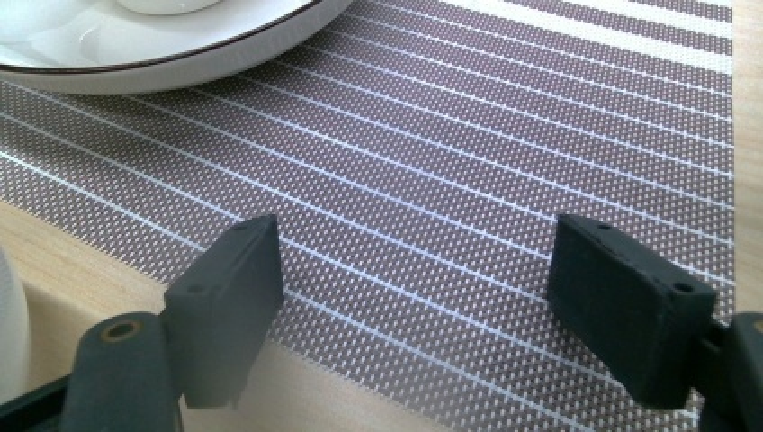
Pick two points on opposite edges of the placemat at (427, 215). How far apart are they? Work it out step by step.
Real size ≈ 21.0 cm
Edges: (36, 215), (731, 215)
Size in the image = 731 − 36 = 695 px
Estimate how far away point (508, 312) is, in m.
0.102
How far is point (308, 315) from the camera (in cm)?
10.3
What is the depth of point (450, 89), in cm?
14.3
